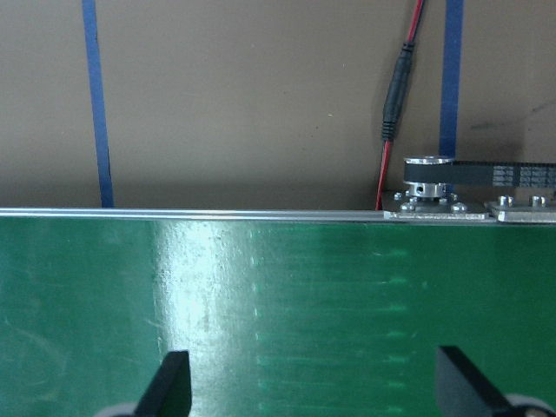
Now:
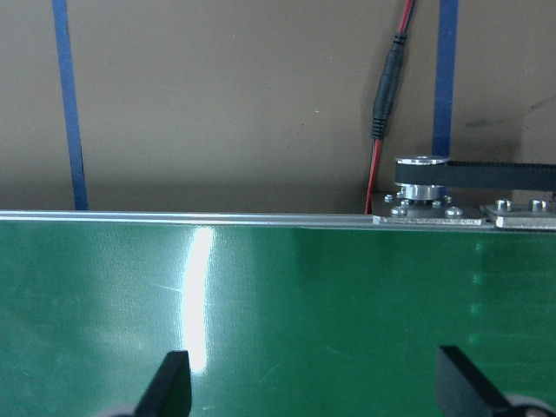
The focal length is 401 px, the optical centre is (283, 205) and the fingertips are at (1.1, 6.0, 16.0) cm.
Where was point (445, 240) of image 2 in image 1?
[450, 234]
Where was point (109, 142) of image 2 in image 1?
[135, 144]
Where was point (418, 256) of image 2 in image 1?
[425, 249]
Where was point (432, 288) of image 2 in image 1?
[438, 281]
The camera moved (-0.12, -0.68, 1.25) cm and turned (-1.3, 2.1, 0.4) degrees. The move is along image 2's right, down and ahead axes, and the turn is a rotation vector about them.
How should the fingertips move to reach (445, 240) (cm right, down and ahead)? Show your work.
In image 1: (450, 234)
Lens distortion: small
Without the rotation = (450, 234) rotated by (1.3, -2.1, -0.4) degrees = (433, 223)
Shift in y = 223 - 240 = -17 px
Pixels from centre = 223 - 205 = 18 px
Depth = (focal length * move down - pixels from centre * move ahead) / shift = (401 * (-0.68) - 18 * 1.25) / (-17) = (-272.68 - 22.5) / (-17) = -295.18 / (-17) = 17.4 cm
Right of the camera = (x - centre x) * depth / focal length = (445 - 283) * 17.4 / 401 = 7.0 cm
Down from the camera = (y - centre y) * depth / focal length = (240 - 205) * 17.4 / 401 = 1.5 cm
Offset = (right, down, depth) - fingertips = (7.0, 1.5, 17.4) - (1.1, 6.0, 16.0) = (5.9, -4.5, 1.4) cm
Would closing now pinch that exact spot? no
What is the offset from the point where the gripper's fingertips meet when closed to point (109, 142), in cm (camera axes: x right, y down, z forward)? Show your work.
In image 1: (135, 144)
Lens distortion: small
Without the rotation = (135, 144) rotated by (1.3, -2.1, -0.4) degrees = (117, 135)
Shift in x = 117 - 109 = 8 px, too small to triangulate
Depth by eye: about 27.7 cm
Right of the camera = (x - centre x) * depth / focal length = (109 - 283) * 27.7 / 401 = -12.0 cm
Down from the camera = (y - centre y) * depth / focal length = (142 - 205) * 27.7 / 401 = -4.4 cm
Offset = (right, down, depth) - fingertips = (-12.0, -4.4, 27.7) - (1.1, 6.0, 16.0) = (-13.1, -10.4, 11.7) cm
Would closing now pinch that exact spot? no
